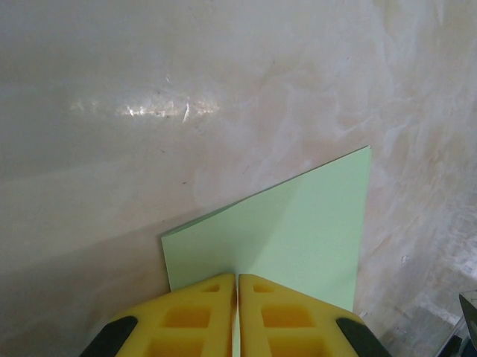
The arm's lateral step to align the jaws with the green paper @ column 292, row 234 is 2.0 centimeters to the right.
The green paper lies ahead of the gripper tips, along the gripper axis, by 1.8 centimeters.
